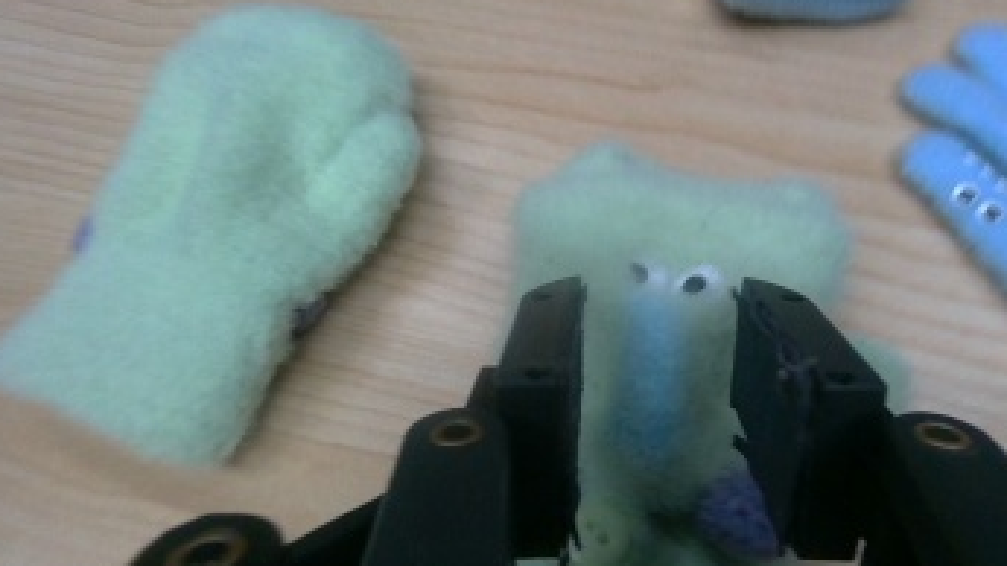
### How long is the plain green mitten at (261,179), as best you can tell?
10.6cm

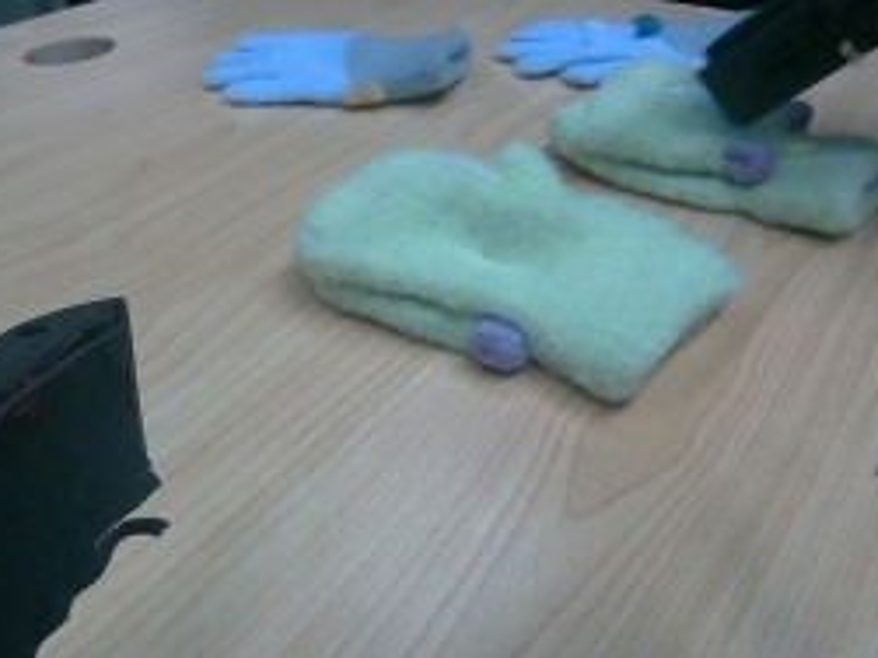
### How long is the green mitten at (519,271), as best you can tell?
10.5cm

